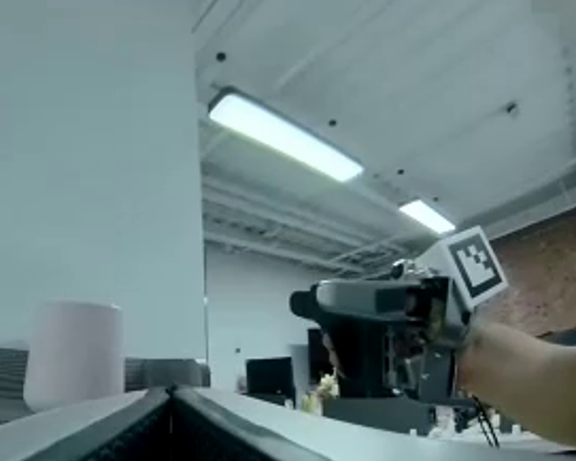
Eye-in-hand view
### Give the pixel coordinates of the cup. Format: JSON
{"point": [75, 351]}

